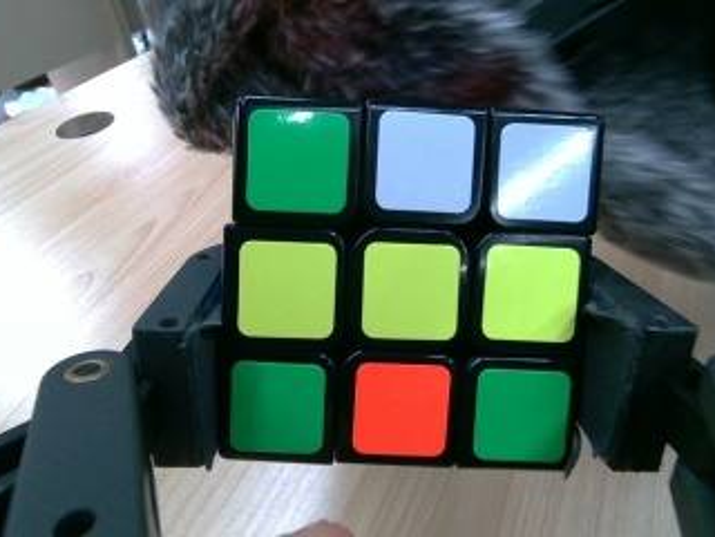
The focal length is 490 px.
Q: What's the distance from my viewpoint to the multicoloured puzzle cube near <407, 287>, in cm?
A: about 7.6 centimetres
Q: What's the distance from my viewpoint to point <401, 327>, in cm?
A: about 8.0 centimetres
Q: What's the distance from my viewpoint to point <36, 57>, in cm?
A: about 141.4 centimetres
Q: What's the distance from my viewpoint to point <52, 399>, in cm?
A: about 6.2 centimetres
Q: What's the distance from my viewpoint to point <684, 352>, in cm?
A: about 7.1 centimetres
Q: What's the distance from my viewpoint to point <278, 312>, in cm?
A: about 7.9 centimetres
